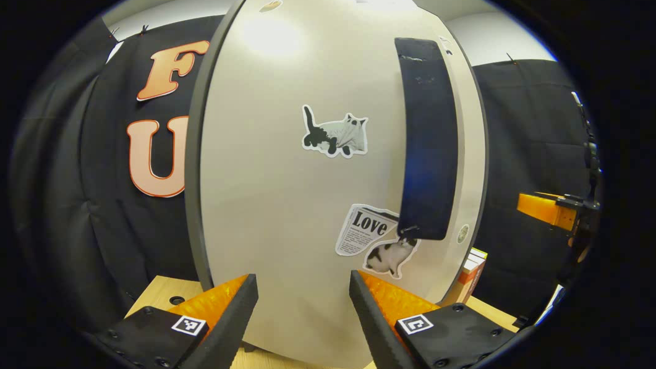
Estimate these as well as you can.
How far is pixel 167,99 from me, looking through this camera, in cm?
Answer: I'd estimate 48.5 cm.
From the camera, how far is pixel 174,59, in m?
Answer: It's about 0.464 m away.
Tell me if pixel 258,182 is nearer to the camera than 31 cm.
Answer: Yes.
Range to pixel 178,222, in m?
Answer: The depth is 0.577 m.
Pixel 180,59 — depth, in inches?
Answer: It's about 18.6 in away.
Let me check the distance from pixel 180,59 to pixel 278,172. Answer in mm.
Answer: It comes to 824 mm.
